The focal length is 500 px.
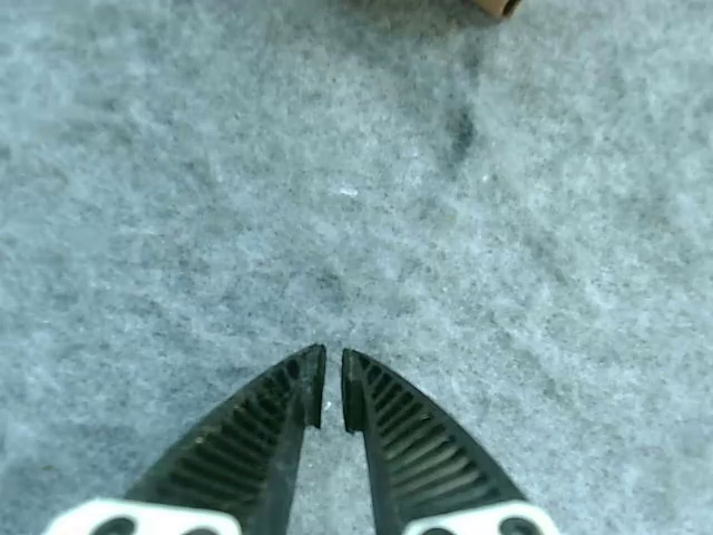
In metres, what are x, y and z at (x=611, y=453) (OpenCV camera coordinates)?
(0.067, 0.052, 0.141)

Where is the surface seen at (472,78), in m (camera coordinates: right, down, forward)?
(0.030, -0.055, 0.145)

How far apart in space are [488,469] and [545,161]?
94mm

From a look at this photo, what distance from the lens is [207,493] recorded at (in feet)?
0.260

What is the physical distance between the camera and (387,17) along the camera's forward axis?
144mm

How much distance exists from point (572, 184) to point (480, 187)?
1.09 inches

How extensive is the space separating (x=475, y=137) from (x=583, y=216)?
0.127 ft

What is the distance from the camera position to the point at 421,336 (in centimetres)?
13.6

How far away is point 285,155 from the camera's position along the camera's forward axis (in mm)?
136

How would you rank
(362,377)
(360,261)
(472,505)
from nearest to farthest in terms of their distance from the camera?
(472,505)
(362,377)
(360,261)

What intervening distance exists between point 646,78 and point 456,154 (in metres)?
0.066

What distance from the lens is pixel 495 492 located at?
8.1cm

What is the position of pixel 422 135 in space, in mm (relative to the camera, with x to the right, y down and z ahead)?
(15, -37, 142)

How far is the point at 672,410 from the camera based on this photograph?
14.4 centimetres

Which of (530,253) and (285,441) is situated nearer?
(285,441)

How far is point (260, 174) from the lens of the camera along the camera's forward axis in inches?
5.27

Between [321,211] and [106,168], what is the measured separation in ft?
0.181

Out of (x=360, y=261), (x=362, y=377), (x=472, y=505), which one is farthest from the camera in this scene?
(x=360, y=261)

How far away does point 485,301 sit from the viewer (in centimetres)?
13.9

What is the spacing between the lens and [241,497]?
0.079 metres

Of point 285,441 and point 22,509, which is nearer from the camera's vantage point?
point 285,441

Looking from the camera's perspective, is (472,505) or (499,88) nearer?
(472,505)

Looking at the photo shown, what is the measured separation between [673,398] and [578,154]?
0.075m
